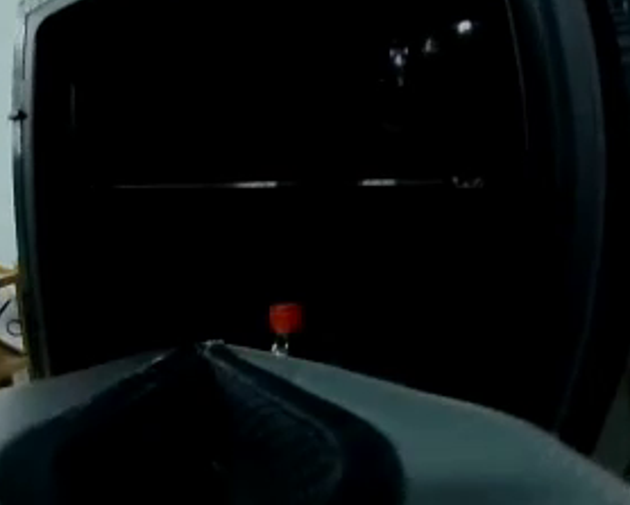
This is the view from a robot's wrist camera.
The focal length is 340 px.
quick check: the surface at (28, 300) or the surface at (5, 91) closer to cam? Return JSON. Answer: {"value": "surface at (28, 300)"}
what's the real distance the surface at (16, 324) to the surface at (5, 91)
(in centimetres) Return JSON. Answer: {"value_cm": 78.6}
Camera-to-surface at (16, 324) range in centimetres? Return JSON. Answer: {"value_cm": 83.1}
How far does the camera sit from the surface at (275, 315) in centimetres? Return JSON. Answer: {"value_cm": 31.7}
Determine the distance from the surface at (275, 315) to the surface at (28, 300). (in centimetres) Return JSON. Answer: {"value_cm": 22.6}
